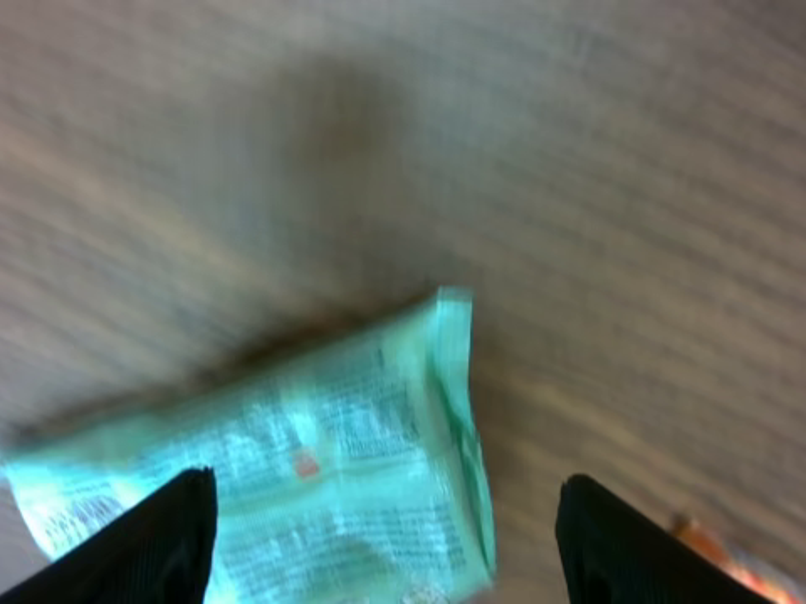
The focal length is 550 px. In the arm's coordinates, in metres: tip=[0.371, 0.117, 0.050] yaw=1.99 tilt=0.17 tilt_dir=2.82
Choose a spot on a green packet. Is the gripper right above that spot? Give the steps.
Green packet: pixel (338, 445)
Spot straight below the gripper: (372, 392)
Gap right in the picture ≈ -0.009 m
Gap up in the picture ≈ -0.013 m
Picture right, in the arm's axes = (cos(yaw), sin(yaw)) = (cos(1.99), sin(1.99)) = (-0.407, 0.913)
Picture up, in the arm's axes = (-sin(yaw), cos(yaw)) = (-0.913, -0.407)
Move = gap right × picture right + gap up × picture up = -0.009 × (-0.407, 0.913) + (-0.013) × (-0.913, -0.407) = (0.016, -0.003) m
Goal = tip + move = (0.371, 0.117) + (0.016, -0.003) = (0.387, 0.114) m
Length of the move = √(0.016² + (-0.003)²) = 0.016 m
Lined up (within 0.02 m)? 0.016 < 0.02, so yes
